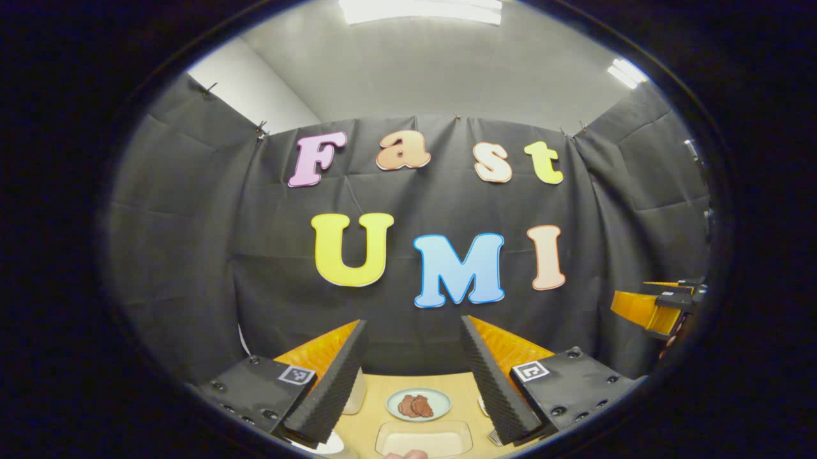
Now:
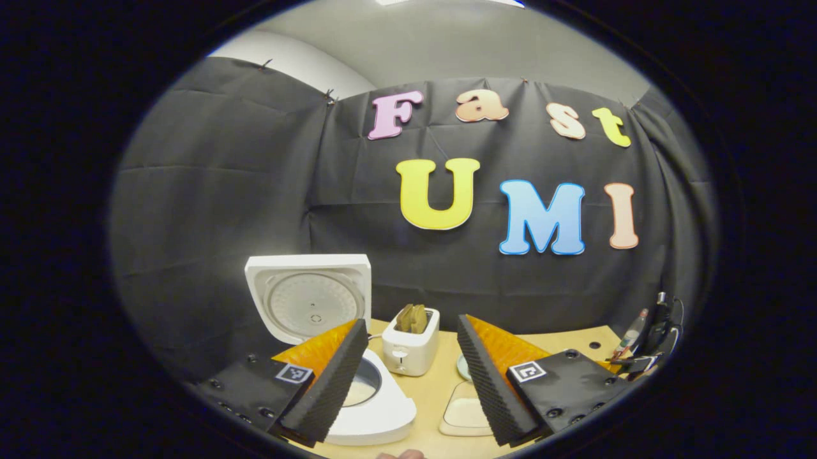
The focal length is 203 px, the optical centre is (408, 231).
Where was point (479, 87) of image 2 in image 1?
[407, 127]
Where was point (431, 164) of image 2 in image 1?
[345, 219]
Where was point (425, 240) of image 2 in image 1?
[342, 294]
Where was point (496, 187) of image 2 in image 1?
[410, 243]
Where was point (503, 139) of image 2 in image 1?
[421, 189]
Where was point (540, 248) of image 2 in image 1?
[456, 300]
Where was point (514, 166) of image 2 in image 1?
[430, 219]
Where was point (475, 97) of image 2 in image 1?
[399, 140]
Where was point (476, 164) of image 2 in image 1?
[390, 220]
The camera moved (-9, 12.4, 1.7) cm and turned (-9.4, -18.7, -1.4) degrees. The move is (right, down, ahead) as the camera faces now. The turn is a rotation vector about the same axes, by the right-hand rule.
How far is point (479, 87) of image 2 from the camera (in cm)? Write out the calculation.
In image 1: (407, 127)
Lens distortion: too large to triangulate
Estimated depth ≈ 77.9 cm
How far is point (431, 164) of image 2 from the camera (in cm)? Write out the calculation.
In image 1: (345, 219)
Lens distortion: too large to triangulate
Estimated depth ≈ 85.7 cm
